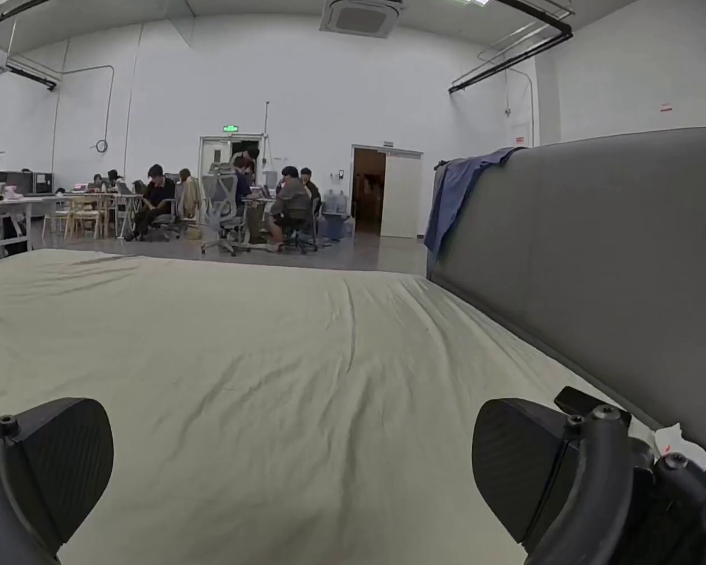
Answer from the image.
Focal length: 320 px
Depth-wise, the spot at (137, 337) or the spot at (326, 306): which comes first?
The spot at (137, 337), I think.
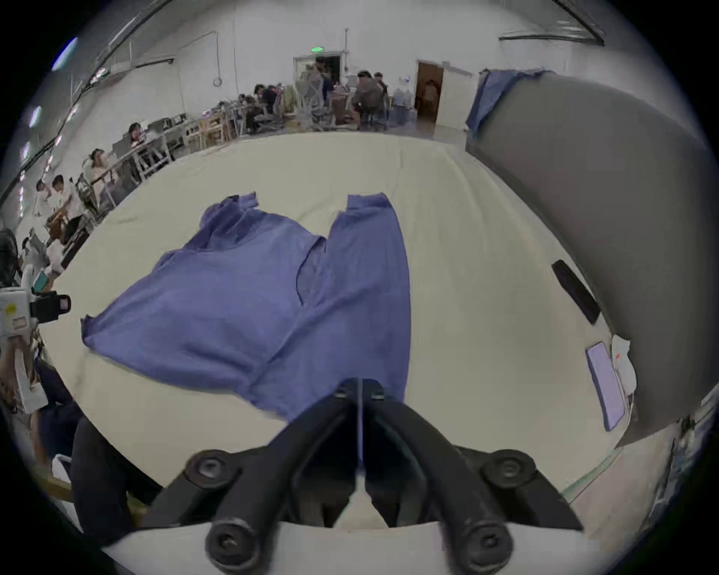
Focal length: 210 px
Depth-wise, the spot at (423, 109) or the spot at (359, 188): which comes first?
The spot at (359, 188), I think.
